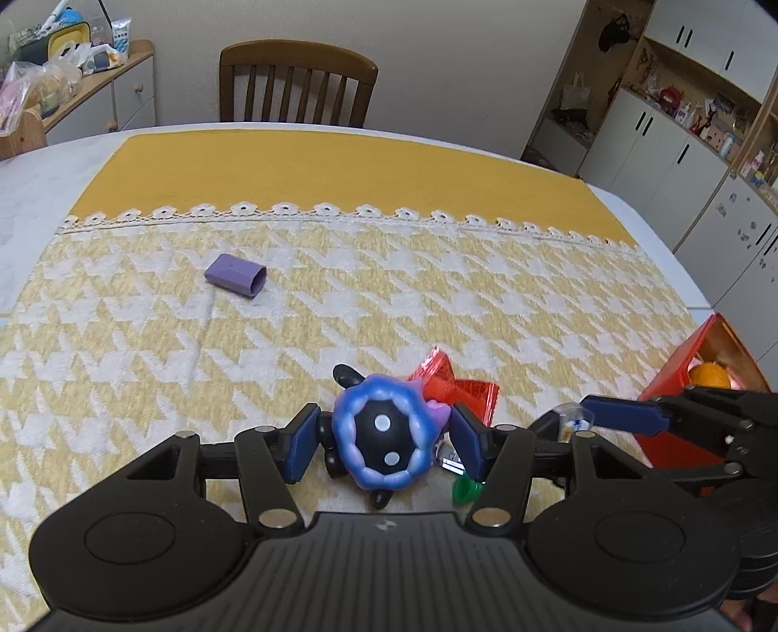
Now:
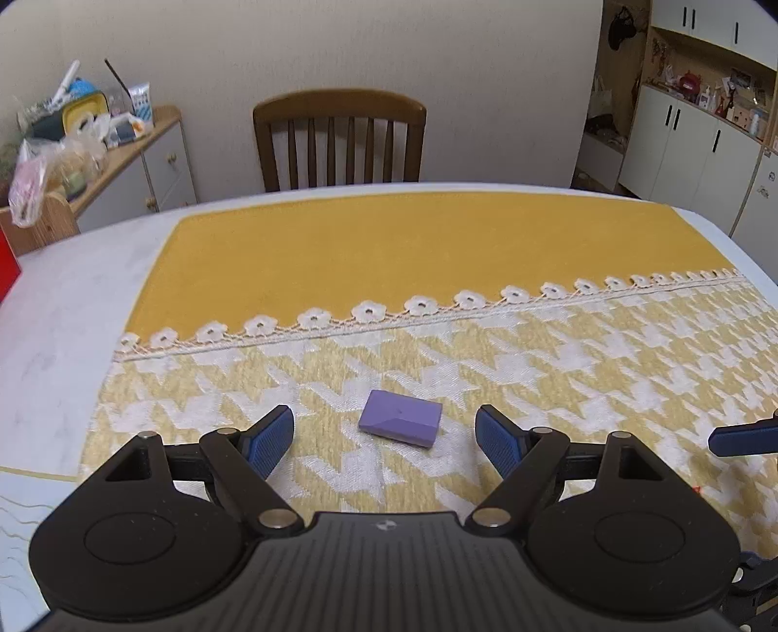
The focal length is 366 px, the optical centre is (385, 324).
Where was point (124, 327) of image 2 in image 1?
[68, 212]
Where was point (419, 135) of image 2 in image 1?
[368, 92]
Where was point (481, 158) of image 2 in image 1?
[430, 123]
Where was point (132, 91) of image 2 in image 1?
[115, 24]
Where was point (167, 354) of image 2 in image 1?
[94, 228]
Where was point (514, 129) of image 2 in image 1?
[468, 101]
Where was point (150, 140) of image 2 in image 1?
[121, 70]
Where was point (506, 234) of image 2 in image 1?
[387, 169]
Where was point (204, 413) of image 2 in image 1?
[108, 265]
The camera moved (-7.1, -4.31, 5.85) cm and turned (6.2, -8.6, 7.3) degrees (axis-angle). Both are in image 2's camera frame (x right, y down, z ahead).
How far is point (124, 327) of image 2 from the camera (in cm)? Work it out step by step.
Same point in image 1: (68, 212)
Lens distortion: too large to triangulate
Depth ≈ 22.0 cm
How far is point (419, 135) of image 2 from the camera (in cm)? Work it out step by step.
Same point in image 1: (368, 92)
Lens distortion: too large to triangulate
Depth ≈ 77.0 cm
